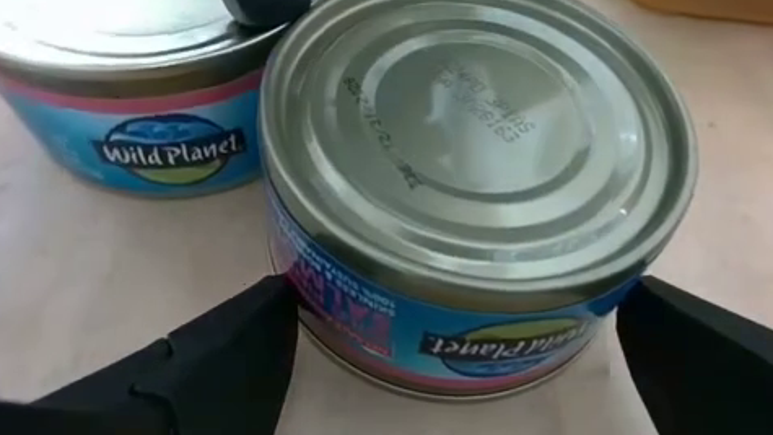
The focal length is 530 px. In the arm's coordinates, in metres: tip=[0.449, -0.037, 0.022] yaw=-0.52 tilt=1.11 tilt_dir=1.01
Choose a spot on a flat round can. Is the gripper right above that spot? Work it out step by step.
Flat round can: pixel (476, 186)
Going straight down, the gripper lands at: (455, 294)
Error right in the image ~ -0.003 m
Error up in the image ~ -0.001 m
Image right, in the arm's axes = (cos(yaw), sin(yaw)) = (cos(-0.52), sin(-0.52)) = (0.868, -0.497)
Image up, in the arm's axes = (-sin(yaw), cos(yaw)) = (0.497, 0.868)
Move = error right * image right + error up * image up = -0.003 * (0.868, -0.497) + (-0.001) * (0.497, 0.868) = (-0.003, 0.001) m
Goal = tip + move = (0.449, -0.037) + (-0.003, 0.001) = (0.446, -0.036) m
Length of the move = sqrt((-0.003)**2 + 0.001**2) = 0.003 m
Lined up (within 0.02 m)? 0.003 < 0.02, so yes
